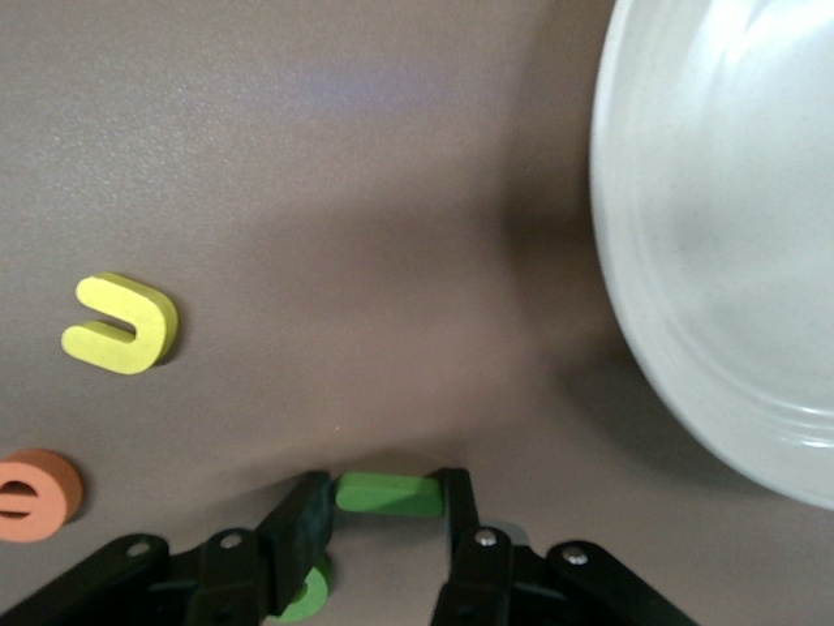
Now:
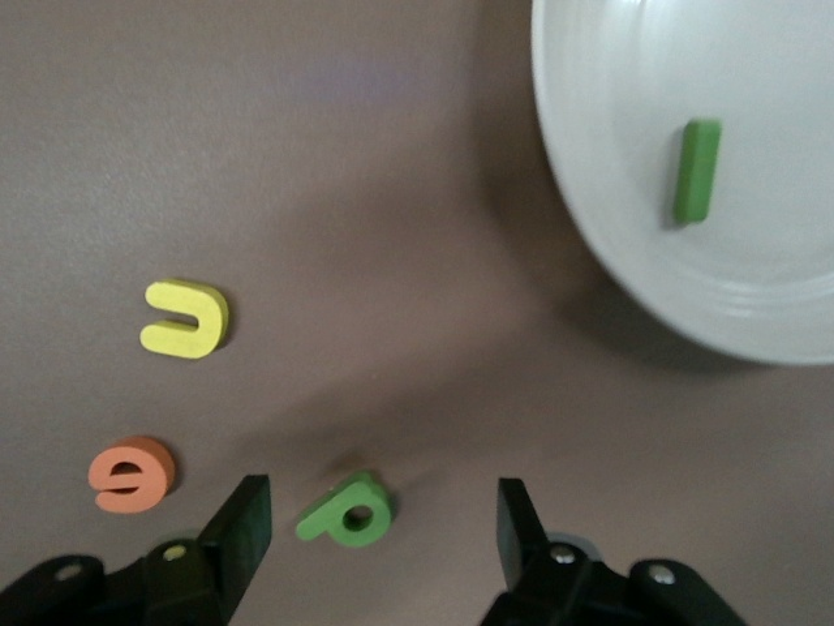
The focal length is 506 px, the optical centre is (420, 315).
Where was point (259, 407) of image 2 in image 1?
[196, 441]
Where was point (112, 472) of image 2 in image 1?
[2, 491]
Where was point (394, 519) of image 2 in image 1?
[330, 595]
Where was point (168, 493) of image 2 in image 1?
[67, 523]
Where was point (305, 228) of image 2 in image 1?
[286, 243]
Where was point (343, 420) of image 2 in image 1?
[292, 472]
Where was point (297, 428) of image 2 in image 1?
[236, 472]
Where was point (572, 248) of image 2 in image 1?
[596, 321]
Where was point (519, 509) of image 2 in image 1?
on the gripper
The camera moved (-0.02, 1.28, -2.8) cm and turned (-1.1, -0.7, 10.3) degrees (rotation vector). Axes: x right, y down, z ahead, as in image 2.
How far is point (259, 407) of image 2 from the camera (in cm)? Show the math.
Match in image 1: (196, 441)
Lens distortion: small
With the camera's turn undone = (196, 441) rotated by (1.1, 0.7, -10.3) degrees = (229, 467)
Disparity in y = 467 - 407 = 60 px
Pixels from centre = 467 - 315 = 152 px
Depth = (focal length * move down - pixels from centre * move ahead) / disparity = (506 * 1.28 - 152 * (-2.8)) / 60 = (647.68 - (-425.6)) / 60 = 1073.28 / 60 = 17.9 cm
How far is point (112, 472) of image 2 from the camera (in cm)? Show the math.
Match in image 1: (2, 491)
Lens distortion: small
With the camera's turn undone = (2, 491) rotated by (1.1, 0.7, -10.3) degrees = (52, 549)
Disparity in y = 549 - 472 = 77 px
Pixels from centre = 549 - 315 = 234 px
Depth = (focal length * move down - pixels from centre * move ahead) / disparity = (506 * 1.28 - 234 * (-2.8)) / 77 = (647.68 - (-655.2)) / 77 = 1302.88 / 77 = 16.9 cm
